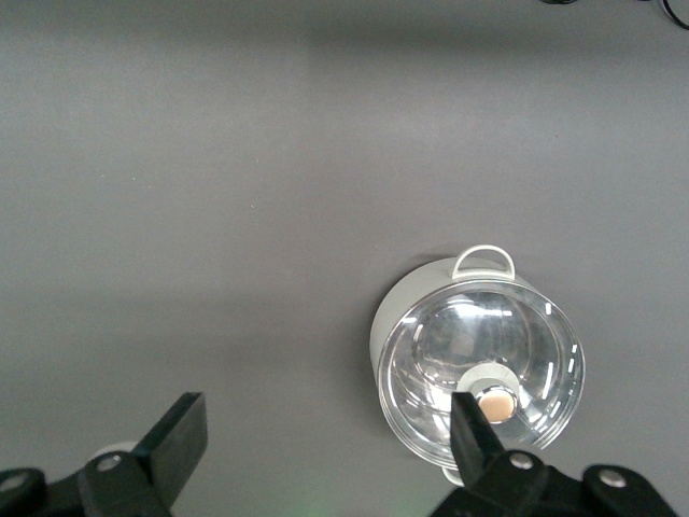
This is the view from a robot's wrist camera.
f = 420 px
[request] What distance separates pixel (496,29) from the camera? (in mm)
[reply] 526
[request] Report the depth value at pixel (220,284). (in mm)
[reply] 590
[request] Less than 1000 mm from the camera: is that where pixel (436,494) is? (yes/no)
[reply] yes
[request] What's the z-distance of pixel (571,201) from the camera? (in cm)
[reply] 56.7
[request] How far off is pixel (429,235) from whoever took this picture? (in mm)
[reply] 577
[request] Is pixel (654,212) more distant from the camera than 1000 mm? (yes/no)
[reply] no
